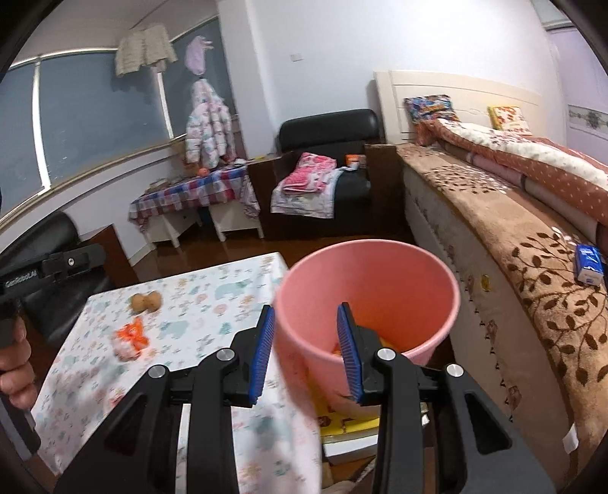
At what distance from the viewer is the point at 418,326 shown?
312 millimetres

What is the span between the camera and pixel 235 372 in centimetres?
7.1

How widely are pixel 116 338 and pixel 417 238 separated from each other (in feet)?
3.81

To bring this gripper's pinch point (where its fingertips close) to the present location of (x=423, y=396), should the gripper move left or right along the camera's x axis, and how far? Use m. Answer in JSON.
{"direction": "right", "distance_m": 0.040}

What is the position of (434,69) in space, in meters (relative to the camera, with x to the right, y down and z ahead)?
(1.068, -1.496, 1.268)

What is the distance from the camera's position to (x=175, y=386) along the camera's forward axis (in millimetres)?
62

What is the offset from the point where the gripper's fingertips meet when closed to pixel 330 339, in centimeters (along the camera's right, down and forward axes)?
(4.4, 12.6, 27.6)

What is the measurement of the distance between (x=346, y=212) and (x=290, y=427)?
1262mm

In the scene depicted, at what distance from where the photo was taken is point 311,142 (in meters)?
1.66

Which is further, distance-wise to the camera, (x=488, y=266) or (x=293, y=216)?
(x=293, y=216)

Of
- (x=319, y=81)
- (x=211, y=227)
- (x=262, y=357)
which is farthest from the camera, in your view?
(x=211, y=227)

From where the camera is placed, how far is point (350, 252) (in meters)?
0.36

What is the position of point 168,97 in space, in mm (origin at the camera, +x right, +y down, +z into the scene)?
(-1535, -1721, 1868)

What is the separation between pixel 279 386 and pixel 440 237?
2.345 ft

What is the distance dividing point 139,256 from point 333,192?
187.1cm

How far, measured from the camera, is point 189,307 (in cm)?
35.1

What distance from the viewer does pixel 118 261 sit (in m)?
0.97

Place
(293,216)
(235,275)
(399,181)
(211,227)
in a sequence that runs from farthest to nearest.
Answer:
(211,227) → (293,216) → (399,181) → (235,275)

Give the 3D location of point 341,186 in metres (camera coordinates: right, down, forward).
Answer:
(0.207, -0.367, 1.296)

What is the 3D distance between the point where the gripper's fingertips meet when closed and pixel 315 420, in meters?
0.22

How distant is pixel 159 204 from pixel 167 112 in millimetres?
1262

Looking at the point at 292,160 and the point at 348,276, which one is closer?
the point at 348,276

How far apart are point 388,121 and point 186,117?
202.0cm

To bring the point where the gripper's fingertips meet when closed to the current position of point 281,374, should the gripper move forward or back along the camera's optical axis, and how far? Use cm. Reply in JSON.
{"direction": "forward", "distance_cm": 9.8}

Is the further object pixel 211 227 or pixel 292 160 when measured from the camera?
pixel 211 227

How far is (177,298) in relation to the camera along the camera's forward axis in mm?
375

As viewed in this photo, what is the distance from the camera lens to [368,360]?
0.08m
